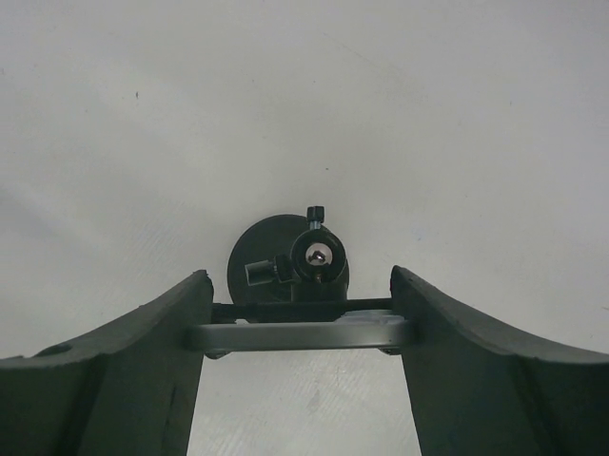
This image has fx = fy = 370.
> camera to point x=330, y=426 distance pls
Use mm. Use a full sentence.
In this image, the depth of point x=330, y=426 is roughly 325 millimeters.
> Which is nearest the camera out of point x=126, y=235 and point x=468, y=365? Use a full sentence.
Depth-wise, of point x=126, y=235 and point x=468, y=365, the nearer is point x=468, y=365.
> Give me the direct distance from point x=468, y=365 to point x=323, y=114. Use mm. Use a full sentence.
The direct distance between point x=468, y=365 and point x=323, y=114 works out to 344 millimeters.
> Give the depth of point x=132, y=372 relative to the camera. Use mm. Use a full sentence.
The z-distance from the camera to point x=132, y=372 is 79 millimeters.
> Where along the depth axis is point x=96, y=264, counting from the camera, in mm? Use a full sentence.
The range from the camera to point x=96, y=264 is 334 millimeters.
> How far is point x=148, y=363 from me, looking through this camera, in mm? Use a full sentence.
Looking through the camera, point x=148, y=363 is about 87 millimeters away.
